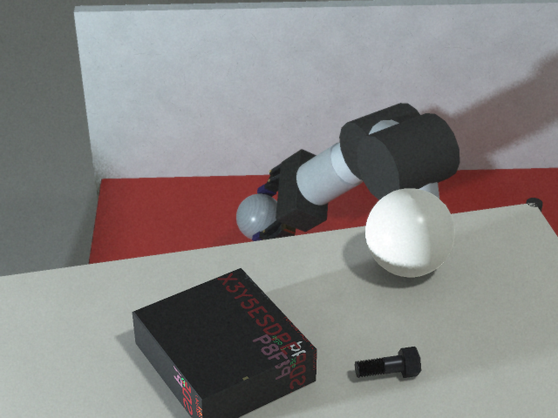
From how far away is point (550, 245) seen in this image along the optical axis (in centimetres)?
73.2

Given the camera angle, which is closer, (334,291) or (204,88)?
(334,291)

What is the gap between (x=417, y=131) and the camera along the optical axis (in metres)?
1.15

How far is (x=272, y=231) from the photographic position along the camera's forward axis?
1.49m

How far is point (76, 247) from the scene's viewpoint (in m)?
2.88

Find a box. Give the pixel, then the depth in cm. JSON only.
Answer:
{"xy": [224, 347], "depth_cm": 61.6}

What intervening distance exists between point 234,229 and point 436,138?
2.085 ft

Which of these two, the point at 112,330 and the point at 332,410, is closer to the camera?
the point at 332,410

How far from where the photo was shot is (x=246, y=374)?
0.60 m

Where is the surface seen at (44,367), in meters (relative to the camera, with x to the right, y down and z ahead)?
(-0.138, 0.093, 0.642)

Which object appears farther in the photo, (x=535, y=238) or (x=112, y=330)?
(x=535, y=238)

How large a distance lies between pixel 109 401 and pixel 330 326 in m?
0.14

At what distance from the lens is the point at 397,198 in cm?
68.2

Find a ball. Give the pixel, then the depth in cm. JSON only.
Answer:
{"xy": [410, 232], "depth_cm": 66.9}

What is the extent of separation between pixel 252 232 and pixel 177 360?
2.998 ft

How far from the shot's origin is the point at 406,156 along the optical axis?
1.13 metres

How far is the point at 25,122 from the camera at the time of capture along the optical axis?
336.1 centimetres

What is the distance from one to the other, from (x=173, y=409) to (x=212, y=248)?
144 mm

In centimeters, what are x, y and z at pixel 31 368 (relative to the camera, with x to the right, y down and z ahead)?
(-14.5, 9.4, 64.1)
